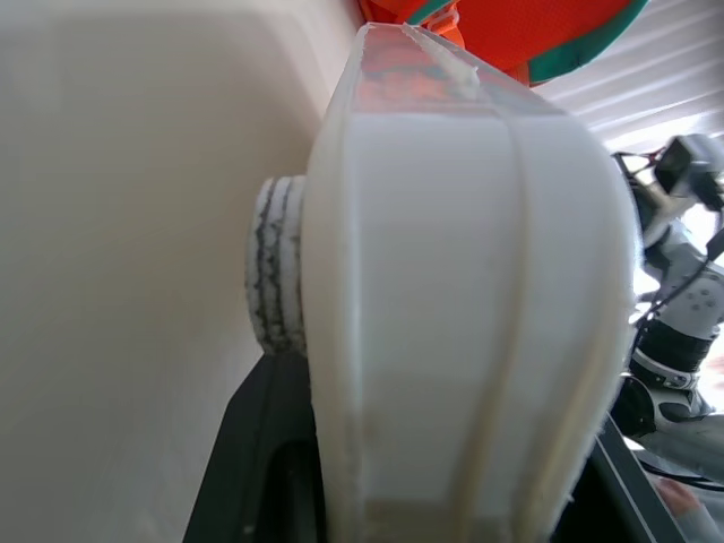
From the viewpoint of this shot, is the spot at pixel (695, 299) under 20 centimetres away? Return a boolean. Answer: false
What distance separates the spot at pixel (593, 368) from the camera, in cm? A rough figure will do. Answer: approximately 6 centimetres
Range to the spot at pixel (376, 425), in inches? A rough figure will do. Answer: approximately 2 inches
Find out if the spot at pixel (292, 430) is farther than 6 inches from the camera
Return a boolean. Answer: false
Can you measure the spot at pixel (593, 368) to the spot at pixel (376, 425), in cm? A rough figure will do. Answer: approximately 3 centimetres
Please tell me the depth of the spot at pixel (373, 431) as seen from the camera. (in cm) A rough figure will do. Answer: approximately 6 centimetres
